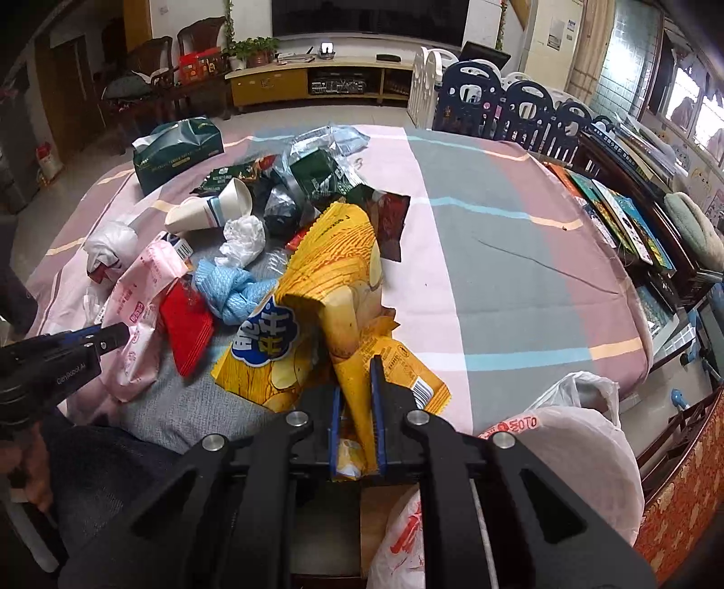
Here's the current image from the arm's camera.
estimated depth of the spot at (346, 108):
183.9 cm
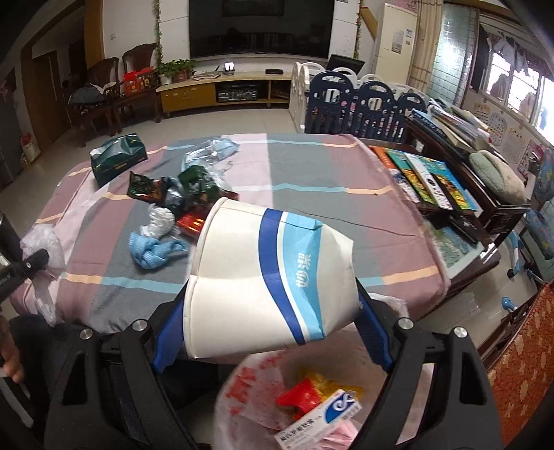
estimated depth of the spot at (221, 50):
180.6 cm
